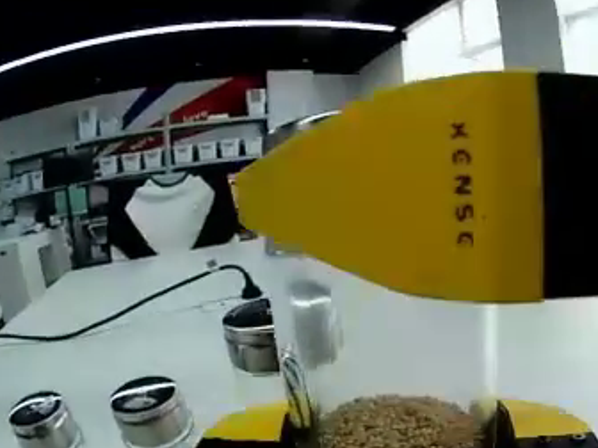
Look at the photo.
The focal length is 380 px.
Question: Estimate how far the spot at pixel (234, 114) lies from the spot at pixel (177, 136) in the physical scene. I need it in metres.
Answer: roughly 0.848 metres

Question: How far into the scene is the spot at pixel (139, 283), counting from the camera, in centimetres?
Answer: About 79.5 centimetres from the camera.

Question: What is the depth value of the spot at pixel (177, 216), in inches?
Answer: Maybe 48.6 inches.

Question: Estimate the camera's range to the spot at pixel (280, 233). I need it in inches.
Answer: Roughly 2.2 inches.

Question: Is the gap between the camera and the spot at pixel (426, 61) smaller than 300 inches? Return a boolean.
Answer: true

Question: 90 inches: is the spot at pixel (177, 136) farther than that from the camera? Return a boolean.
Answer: true

